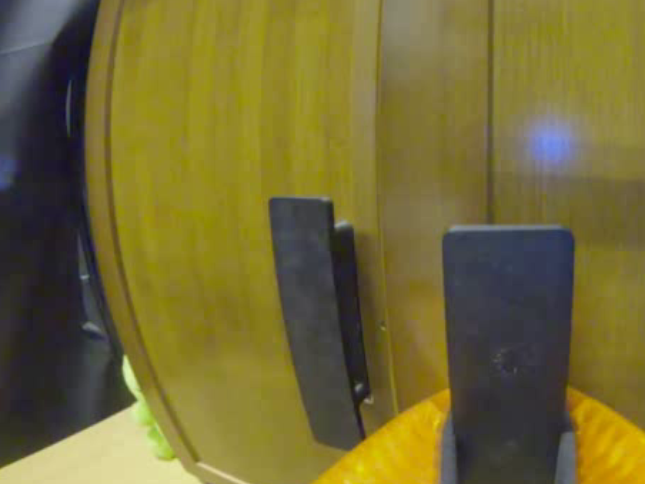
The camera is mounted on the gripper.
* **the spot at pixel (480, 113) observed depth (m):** 0.120
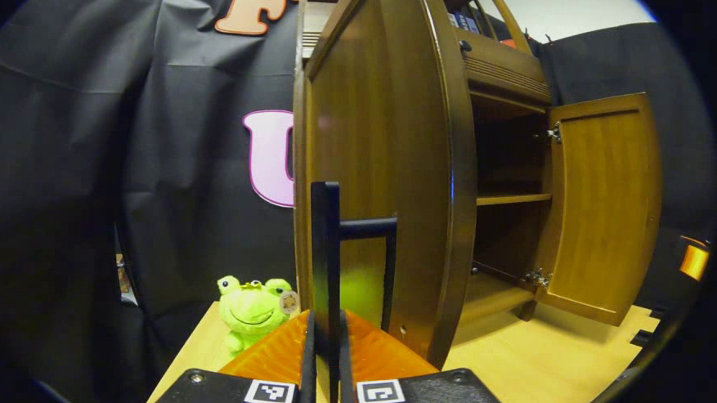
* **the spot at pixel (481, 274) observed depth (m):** 0.738
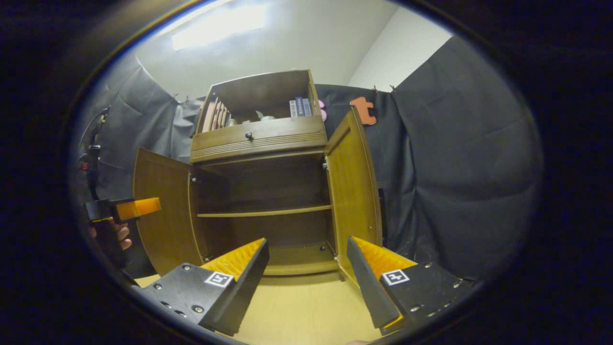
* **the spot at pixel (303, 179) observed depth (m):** 0.890
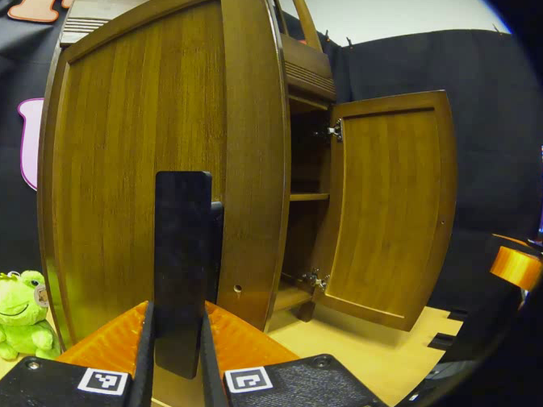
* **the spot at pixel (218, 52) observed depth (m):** 0.138
